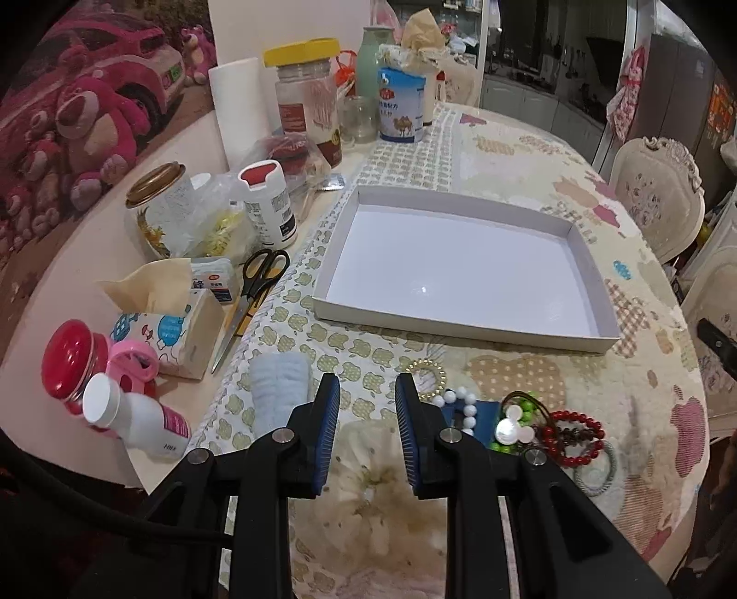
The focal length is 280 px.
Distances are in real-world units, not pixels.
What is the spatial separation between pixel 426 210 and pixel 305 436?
14.29 inches

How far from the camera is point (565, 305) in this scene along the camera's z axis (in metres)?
0.281

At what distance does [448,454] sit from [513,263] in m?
0.311

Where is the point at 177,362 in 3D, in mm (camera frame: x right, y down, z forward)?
(-176, 49, 215)

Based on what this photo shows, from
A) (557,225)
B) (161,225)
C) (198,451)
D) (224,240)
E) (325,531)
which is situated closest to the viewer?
(198,451)

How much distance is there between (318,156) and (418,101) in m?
0.278

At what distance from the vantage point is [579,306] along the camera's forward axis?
0.280m

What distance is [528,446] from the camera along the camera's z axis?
0.193 metres

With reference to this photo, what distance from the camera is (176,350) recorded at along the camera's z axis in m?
0.218

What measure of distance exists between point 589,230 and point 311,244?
46.7 centimetres

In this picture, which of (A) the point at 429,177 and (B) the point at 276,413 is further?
(A) the point at 429,177

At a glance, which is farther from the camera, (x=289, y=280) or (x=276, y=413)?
(x=289, y=280)

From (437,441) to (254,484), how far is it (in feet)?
0.172

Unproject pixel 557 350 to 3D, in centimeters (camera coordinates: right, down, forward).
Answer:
(20.2, 4.3, 25.2)

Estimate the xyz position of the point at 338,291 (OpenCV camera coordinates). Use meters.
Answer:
(-0.032, -0.019, 0.301)

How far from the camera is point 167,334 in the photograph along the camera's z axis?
22.5cm

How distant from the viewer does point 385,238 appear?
1.140 ft

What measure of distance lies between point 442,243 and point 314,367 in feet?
0.708

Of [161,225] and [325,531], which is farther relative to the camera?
[161,225]

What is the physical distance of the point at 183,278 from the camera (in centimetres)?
22.6

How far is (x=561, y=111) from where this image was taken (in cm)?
195.5

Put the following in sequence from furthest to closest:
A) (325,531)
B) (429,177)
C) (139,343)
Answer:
(429,177) > (139,343) > (325,531)

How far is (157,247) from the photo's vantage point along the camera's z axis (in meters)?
0.258
